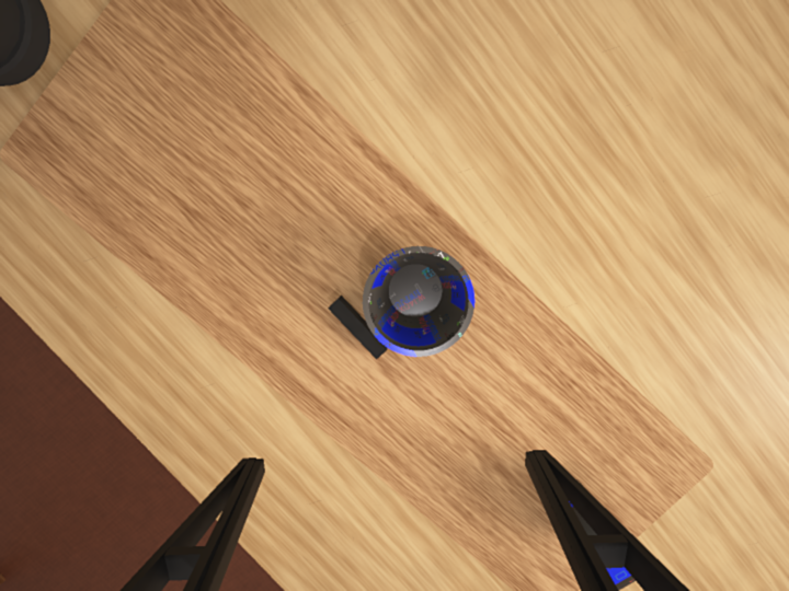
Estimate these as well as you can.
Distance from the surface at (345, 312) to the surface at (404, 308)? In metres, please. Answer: 0.05 meters
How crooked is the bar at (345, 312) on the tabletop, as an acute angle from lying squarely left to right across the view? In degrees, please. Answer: 48 deg
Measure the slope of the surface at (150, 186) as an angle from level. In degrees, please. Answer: 0 deg
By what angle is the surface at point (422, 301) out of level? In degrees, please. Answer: 0 deg
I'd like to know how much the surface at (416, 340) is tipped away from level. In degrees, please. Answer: 80 deg
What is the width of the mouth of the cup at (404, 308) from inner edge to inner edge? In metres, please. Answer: 0.08 meters
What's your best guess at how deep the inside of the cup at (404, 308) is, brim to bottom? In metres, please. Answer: 0.06 meters
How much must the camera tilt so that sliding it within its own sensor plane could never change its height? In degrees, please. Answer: 9 deg
